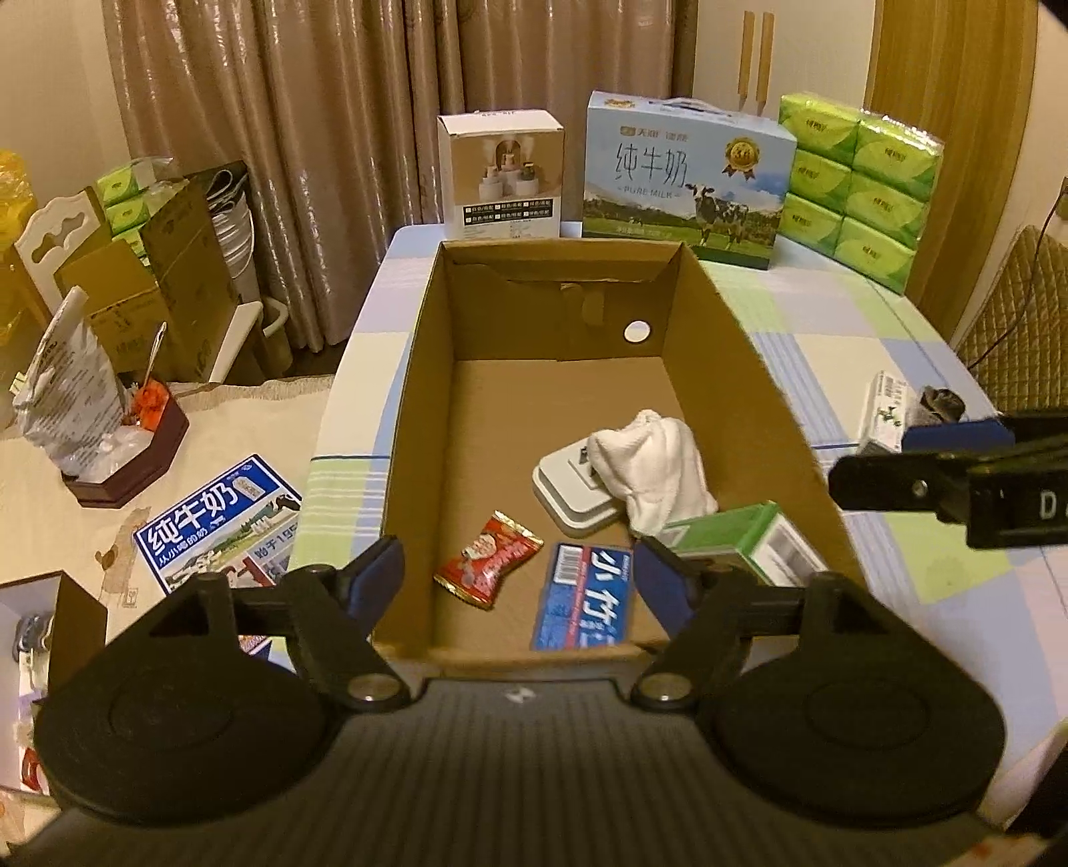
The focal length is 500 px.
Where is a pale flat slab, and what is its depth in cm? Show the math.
Pixel: (568, 491)
Edge pixels: (553, 452), (594, 532)
Size in pixels = sqrt((594 - 553)**2 + (532 - 452)**2) = 90 px
Actual size ~ 6.5 cm
Distance = focal length * actual size / size in pixels = 500 * 6.5 / 90 = 36.1 cm
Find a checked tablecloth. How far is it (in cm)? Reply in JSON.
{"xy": [862, 334], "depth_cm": 52.7}
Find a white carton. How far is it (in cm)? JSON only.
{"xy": [501, 177], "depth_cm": 52.6}
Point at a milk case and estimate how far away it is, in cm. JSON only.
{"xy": [688, 181], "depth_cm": 56.2}
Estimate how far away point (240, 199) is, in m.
1.161
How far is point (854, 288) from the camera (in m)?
0.610
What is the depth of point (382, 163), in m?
1.349
